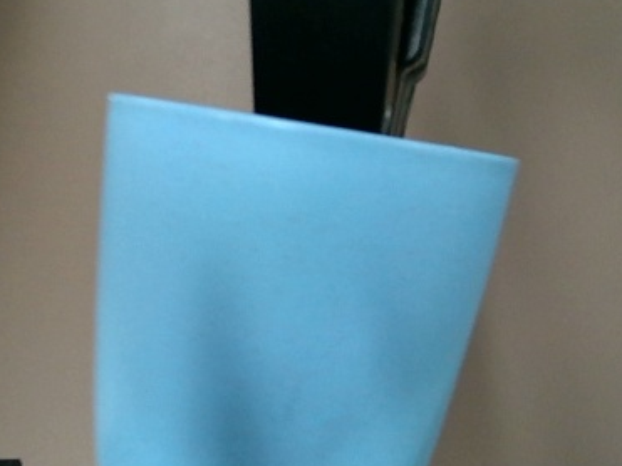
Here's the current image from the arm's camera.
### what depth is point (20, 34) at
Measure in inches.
26.5 inches or so.

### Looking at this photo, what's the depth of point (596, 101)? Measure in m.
Its depth is about 0.636 meters.

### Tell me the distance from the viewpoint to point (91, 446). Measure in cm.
50.9 centimeters from the camera.

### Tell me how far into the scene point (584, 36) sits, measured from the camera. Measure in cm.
Approximately 66.6 centimeters.

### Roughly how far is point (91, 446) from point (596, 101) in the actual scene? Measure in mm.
Approximately 550 millimeters.

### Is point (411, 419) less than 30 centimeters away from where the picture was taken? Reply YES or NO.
YES

